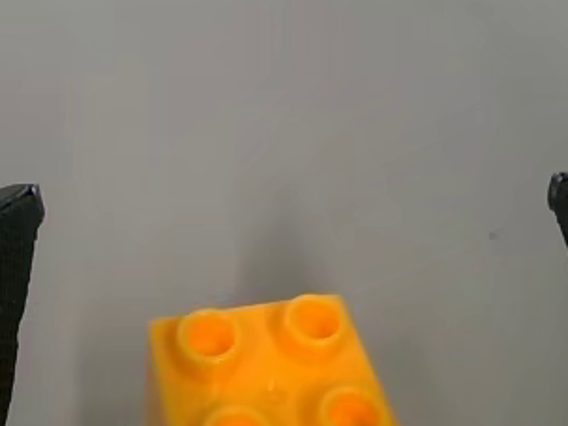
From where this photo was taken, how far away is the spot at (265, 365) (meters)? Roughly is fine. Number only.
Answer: 0.12
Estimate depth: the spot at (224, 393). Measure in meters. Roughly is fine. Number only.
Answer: 0.12
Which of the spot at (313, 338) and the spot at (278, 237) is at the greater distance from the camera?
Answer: spot at (278, 237)
